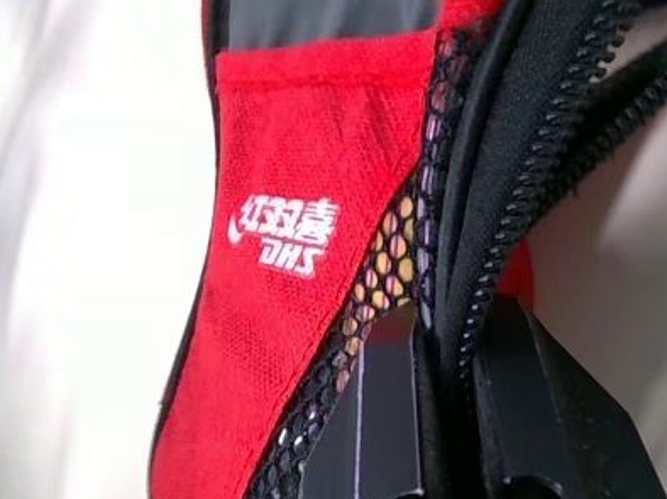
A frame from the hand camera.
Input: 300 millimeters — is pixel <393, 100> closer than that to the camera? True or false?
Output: true
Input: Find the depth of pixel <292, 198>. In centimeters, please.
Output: 13.9 centimeters
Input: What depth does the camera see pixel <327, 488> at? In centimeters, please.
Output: 6.4 centimeters
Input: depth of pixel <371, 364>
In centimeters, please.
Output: 7.9 centimeters
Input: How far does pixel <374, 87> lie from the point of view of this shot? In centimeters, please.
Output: 12.7 centimeters
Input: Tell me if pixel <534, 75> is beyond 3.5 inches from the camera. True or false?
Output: false
